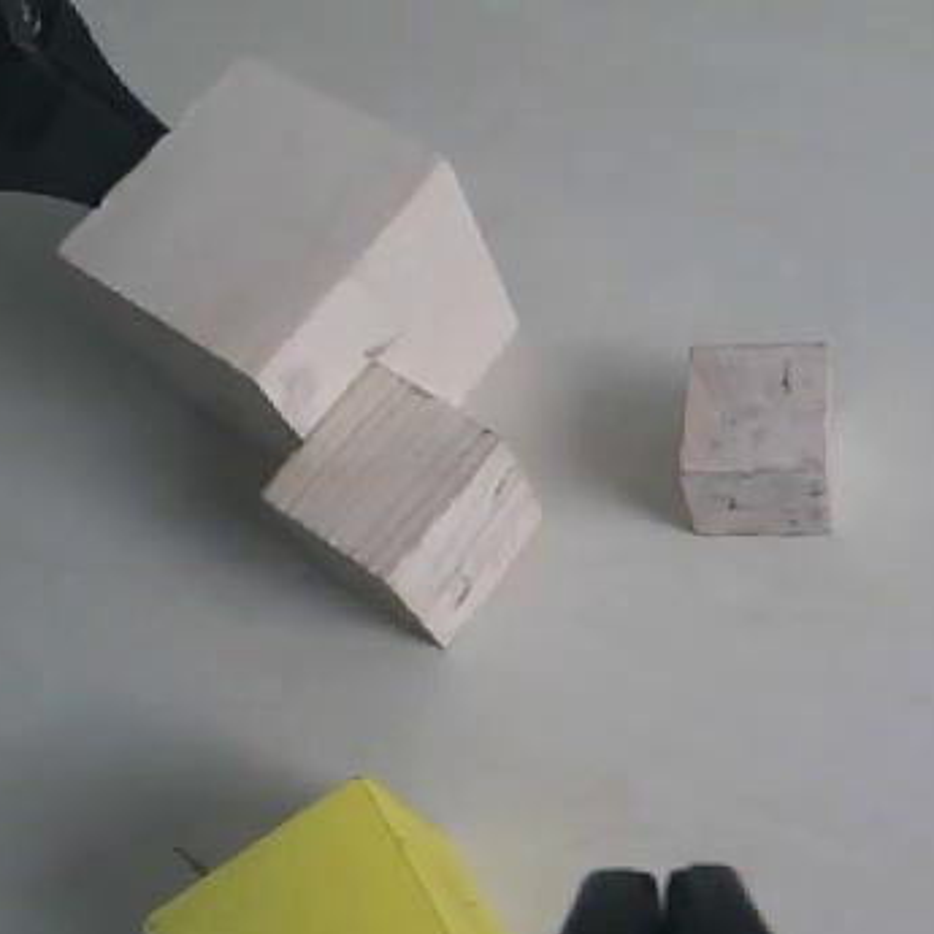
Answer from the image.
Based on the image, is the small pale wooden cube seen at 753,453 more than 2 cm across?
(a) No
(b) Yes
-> (b)
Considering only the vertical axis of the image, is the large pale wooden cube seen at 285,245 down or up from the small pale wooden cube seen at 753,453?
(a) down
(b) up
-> (b)
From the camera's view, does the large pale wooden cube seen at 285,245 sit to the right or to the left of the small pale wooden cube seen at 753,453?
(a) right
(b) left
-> (b)
